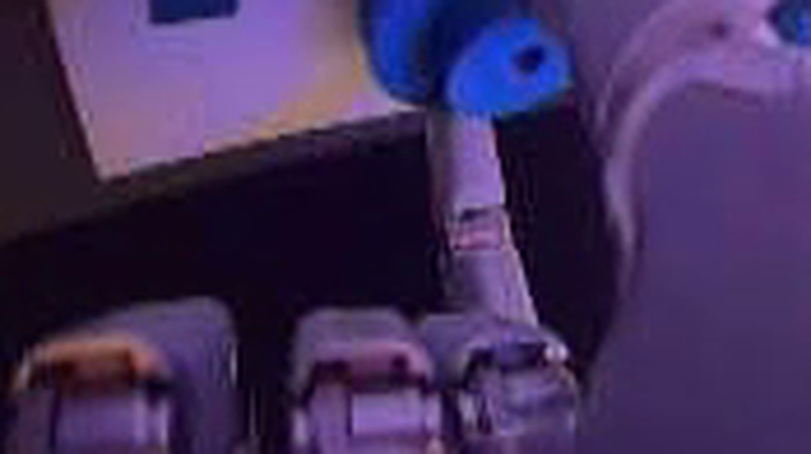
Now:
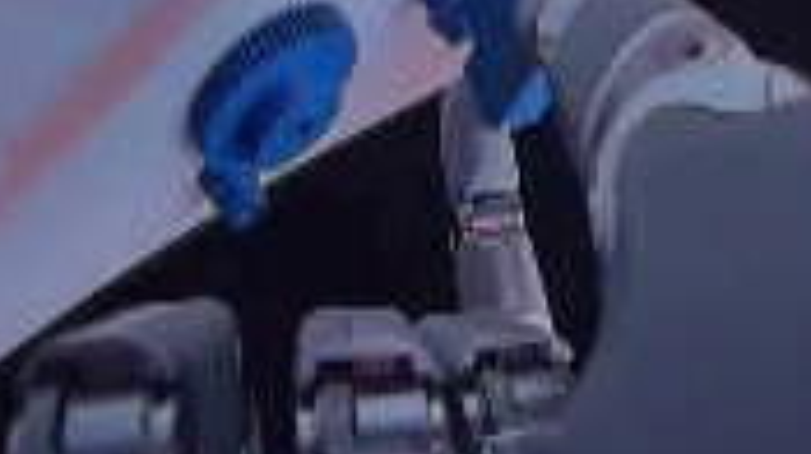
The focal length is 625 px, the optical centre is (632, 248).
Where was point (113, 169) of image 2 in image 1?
out of view
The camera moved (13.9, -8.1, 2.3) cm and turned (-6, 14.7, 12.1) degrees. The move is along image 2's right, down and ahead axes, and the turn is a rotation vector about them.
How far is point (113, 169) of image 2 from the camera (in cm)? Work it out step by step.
Match in image 1: out of view, so can't triangulate
Estimated depth ≈ 15.2 cm
